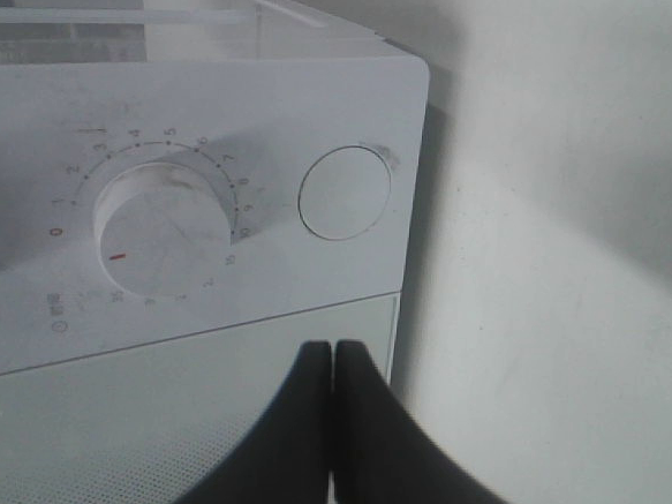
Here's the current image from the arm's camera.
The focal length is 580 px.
Depth order question: does the surface at (135, 156) come after the round button at (346, 194) going away from the camera? True or false? -> False.
Kindly provide the distance between the timer knob at (165, 232) and the round button at (346, 194). Tell me briefly. -> 6.6 centimeters or so.
How long would a straight line from the surface at (44, 495) to the surface at (318, 152) be? Tell me briefly. -> Looks like 15.8 centimeters.
Please tell me the depth of the timer knob at (165, 232) as seen from the camera. Answer in a sentence. -> I'd estimate 16.3 centimeters.
Which is at less depth: the surface at (437, 183) or the surface at (81, 356)? Tell me briefly. -> The surface at (81, 356), I think.
For the surface at (44, 495) and the surface at (34, 75), how much farther from the camera is the first? Tell me briefly. -> Around 6.6 centimeters, I think.
